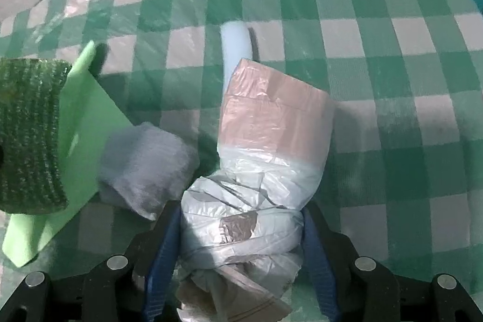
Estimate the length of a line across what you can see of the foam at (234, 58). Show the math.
Real span ≈ 2.1 cm
Opposite edges: (222, 59), (252, 58)
Apparent span = √((252 − 222)² + (59 − 58)²) = 30 px
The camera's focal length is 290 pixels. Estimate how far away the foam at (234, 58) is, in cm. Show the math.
Distance = focal length × real span / apparent span = 290 × 2.1 / 30 = 20.3 cm
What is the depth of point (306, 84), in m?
0.120
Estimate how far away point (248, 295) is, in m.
0.089
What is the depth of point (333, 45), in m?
0.196
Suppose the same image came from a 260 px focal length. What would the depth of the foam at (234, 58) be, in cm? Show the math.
Distance = focal length × real span / apparent span = 260 × 2.1 / 30 = 18.2 cm
